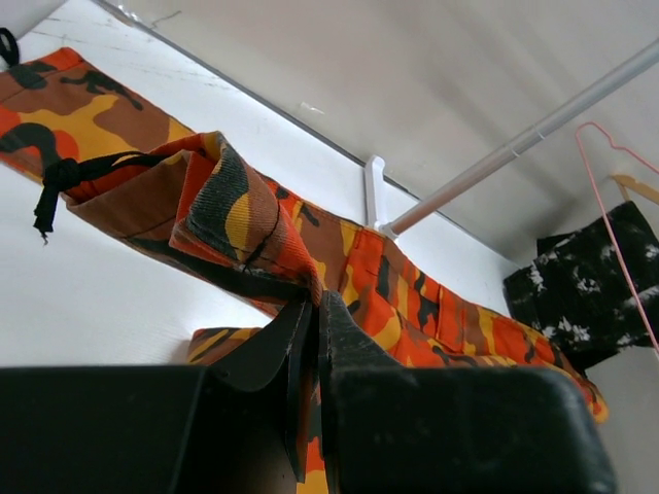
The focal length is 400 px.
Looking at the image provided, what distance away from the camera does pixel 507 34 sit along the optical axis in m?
0.594

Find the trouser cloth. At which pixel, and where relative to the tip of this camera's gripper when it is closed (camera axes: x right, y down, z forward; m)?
[247,221], offset (-0.018, -0.025, -0.036)

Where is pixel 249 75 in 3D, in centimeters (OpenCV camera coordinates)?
(-13.3, -28.6, 64.7)

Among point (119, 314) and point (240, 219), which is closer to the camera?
point (240, 219)

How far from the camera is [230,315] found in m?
0.450

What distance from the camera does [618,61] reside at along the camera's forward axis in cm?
62.0

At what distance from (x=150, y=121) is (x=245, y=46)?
0.204m

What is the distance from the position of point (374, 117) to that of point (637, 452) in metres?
0.811

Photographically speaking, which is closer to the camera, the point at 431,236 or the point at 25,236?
the point at 25,236

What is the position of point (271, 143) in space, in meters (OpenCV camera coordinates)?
(-0.097, -0.174, 0.639)

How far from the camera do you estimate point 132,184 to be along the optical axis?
135 millimetres

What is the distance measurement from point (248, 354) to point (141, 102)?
532 mm

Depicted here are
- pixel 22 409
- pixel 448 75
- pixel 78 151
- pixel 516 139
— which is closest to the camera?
pixel 22 409

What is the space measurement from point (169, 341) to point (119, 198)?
294 millimetres

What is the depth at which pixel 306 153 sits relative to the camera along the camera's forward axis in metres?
0.680

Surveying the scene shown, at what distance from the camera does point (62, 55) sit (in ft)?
1.572

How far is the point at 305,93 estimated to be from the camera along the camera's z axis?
67.2cm

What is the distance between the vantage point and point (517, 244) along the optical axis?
97.9 centimetres
